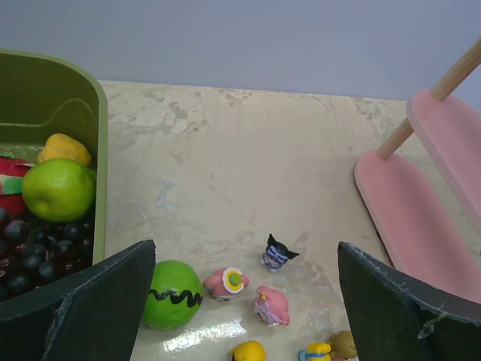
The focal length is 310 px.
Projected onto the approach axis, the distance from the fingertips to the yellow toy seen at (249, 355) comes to 2.1 cm.
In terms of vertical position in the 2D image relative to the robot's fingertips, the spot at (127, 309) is further down.
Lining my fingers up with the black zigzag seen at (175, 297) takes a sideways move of 8.7 cm to the left.
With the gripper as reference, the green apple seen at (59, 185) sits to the left.
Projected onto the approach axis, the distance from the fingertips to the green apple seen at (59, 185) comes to 14.6 cm.
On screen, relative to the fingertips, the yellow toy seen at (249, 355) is lower.
